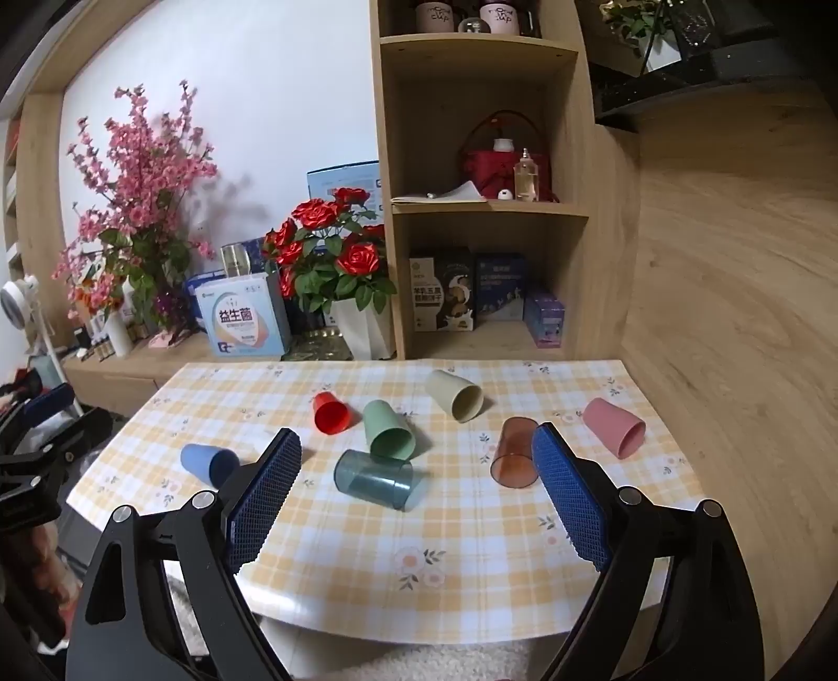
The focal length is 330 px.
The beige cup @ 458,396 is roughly 6.3 centimetres across.
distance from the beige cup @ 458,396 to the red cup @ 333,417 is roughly 23.1 centimetres
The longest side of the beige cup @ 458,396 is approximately 11.3 centimetres.
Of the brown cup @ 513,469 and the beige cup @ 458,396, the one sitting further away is the beige cup.
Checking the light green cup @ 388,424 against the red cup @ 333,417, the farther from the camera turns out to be the red cup.
